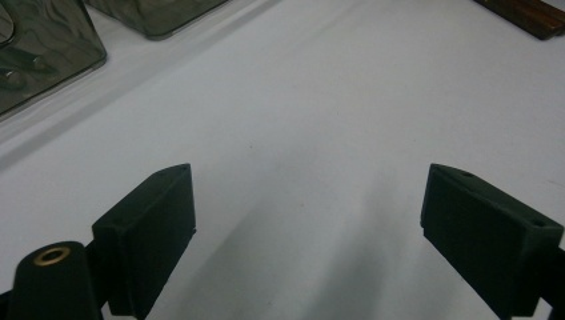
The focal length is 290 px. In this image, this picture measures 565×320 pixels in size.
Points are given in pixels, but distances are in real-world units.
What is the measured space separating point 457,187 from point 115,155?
144 mm

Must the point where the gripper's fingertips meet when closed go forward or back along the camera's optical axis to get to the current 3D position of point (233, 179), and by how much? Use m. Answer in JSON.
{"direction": "forward", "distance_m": 0.023}

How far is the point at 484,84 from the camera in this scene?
18.9 cm

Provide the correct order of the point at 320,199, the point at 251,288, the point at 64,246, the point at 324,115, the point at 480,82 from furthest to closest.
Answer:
the point at 480,82 → the point at 324,115 → the point at 320,199 → the point at 251,288 → the point at 64,246

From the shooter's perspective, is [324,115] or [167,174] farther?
[324,115]

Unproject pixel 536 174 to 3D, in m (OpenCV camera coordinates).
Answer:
(0.132, 0.007, 0.149)

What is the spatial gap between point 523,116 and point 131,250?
215 mm

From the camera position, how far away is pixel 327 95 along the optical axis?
174 millimetres

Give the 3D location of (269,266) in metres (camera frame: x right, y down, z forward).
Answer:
(-0.005, 0.042, 0.115)

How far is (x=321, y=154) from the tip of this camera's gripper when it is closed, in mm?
38

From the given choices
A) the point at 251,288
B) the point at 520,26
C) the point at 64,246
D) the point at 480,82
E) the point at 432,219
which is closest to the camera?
the point at 64,246

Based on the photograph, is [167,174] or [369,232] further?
[369,232]

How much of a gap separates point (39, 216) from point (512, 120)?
249 millimetres

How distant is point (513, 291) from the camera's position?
0.202 feet

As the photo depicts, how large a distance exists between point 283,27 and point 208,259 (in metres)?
0.172

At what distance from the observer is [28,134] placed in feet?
0.474

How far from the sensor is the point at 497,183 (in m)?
0.144

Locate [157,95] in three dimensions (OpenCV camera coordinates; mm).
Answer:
(-72, -37, 166)

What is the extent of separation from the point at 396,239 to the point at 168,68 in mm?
160

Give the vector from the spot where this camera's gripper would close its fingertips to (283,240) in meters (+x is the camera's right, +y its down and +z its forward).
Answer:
(-0.009, 0.026, 0.008)

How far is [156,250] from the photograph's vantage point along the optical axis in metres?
0.071

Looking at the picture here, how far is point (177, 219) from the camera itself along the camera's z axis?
0.274 feet

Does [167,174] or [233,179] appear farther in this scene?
[233,179]

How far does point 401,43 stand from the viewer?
21.0 centimetres

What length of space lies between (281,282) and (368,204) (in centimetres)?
5.3

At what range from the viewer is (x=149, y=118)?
0.155 meters

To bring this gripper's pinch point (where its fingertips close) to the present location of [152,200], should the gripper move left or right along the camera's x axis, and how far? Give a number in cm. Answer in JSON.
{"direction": "left", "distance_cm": 4.2}
